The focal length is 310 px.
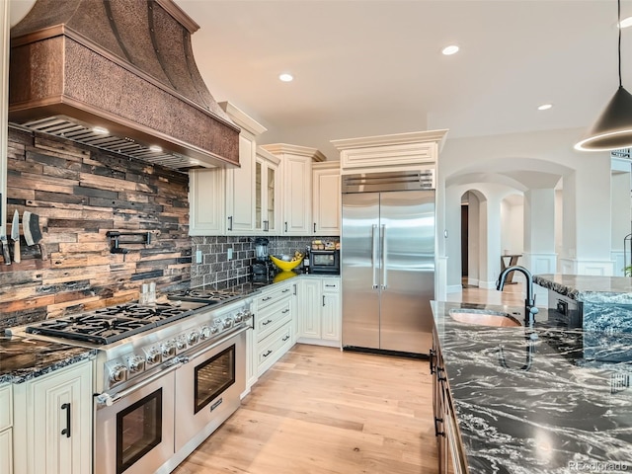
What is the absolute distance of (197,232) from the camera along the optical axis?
112 inches

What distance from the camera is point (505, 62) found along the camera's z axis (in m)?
2.87

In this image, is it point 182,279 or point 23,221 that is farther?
point 182,279

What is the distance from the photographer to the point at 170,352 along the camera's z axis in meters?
1.79

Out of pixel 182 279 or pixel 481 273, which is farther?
pixel 481 273

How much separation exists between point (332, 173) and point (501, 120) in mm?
2429

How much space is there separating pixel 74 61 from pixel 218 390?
2095 millimetres

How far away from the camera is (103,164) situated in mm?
2092

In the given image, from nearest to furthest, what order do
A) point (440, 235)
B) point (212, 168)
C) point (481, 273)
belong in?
point (212, 168) → point (440, 235) → point (481, 273)

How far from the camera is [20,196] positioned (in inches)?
65.0

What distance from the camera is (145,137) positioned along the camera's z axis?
1.77 meters

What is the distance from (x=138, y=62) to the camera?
5.45 feet

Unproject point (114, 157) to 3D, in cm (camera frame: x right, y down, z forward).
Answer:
(-139, -55, 216)

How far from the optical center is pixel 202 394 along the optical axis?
83.1 inches

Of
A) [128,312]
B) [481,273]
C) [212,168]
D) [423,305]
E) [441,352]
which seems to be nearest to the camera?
[441,352]

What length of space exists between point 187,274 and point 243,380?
1.06 m

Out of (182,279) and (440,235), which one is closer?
(182,279)

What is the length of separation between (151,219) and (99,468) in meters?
1.61

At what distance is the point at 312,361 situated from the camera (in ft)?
11.6

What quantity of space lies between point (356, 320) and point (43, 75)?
3423mm

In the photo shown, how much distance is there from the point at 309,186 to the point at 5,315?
316cm

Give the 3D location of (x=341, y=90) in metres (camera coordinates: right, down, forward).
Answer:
(0.27, -1.58, 3.39)

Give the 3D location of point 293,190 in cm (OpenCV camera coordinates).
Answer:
(-29, -61, 411)
